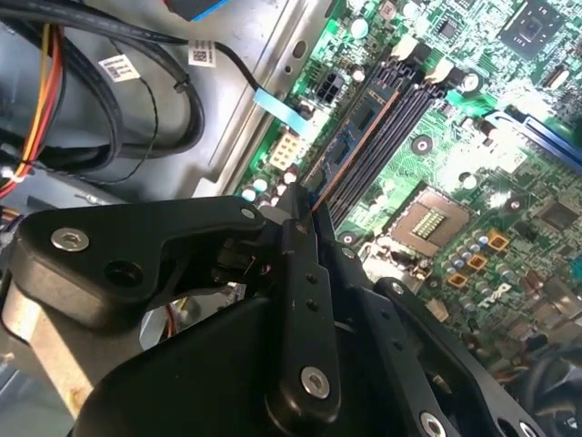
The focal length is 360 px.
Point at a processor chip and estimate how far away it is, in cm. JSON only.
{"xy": [431, 220], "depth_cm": 22.8}
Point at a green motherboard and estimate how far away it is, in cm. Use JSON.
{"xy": [467, 208], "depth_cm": 22.3}
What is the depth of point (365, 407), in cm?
6.9
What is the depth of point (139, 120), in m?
0.215
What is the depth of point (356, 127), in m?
0.150
